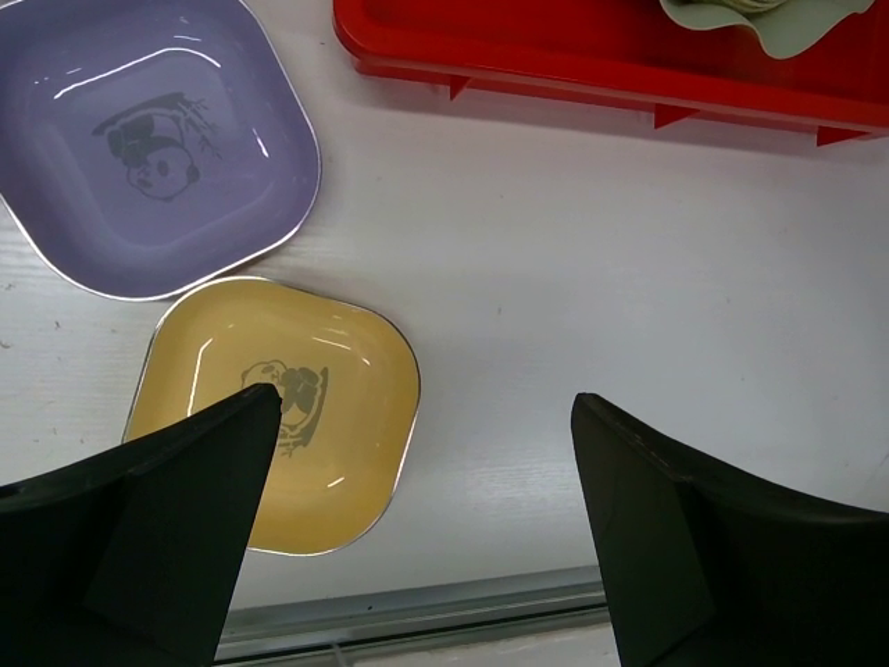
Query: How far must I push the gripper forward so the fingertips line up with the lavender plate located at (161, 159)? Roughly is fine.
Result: I'd say 17 centimeters.
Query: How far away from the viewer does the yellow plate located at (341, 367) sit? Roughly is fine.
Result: I'd estimate 33 centimeters.
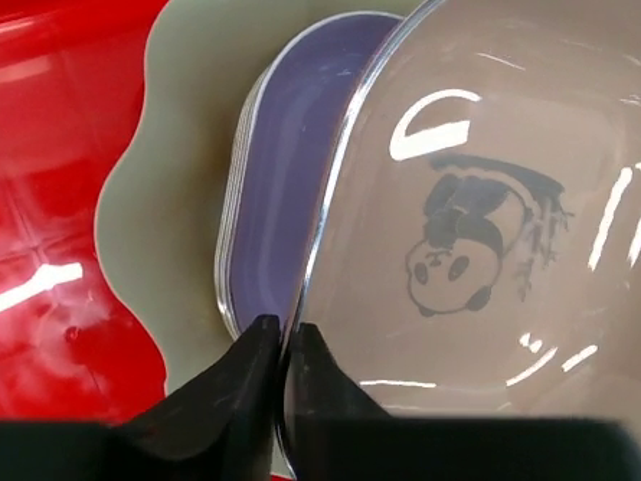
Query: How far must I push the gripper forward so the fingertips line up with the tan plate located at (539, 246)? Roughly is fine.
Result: I'd say 4 centimeters.
